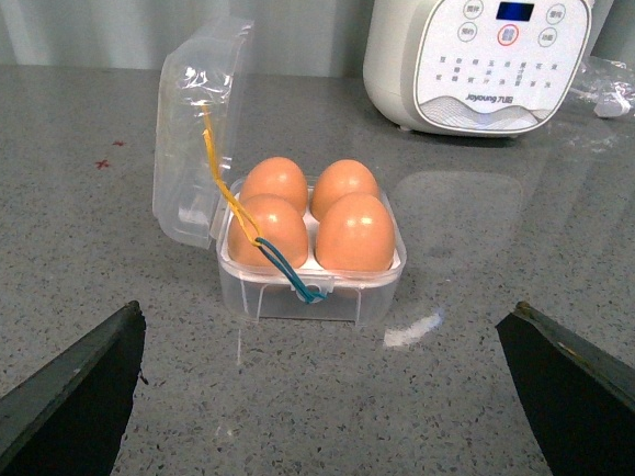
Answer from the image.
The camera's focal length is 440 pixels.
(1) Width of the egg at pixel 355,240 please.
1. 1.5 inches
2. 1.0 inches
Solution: 1.
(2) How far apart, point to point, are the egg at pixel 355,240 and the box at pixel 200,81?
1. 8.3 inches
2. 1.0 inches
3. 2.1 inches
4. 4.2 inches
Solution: 4.
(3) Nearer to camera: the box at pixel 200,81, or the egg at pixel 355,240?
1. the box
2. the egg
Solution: 1.
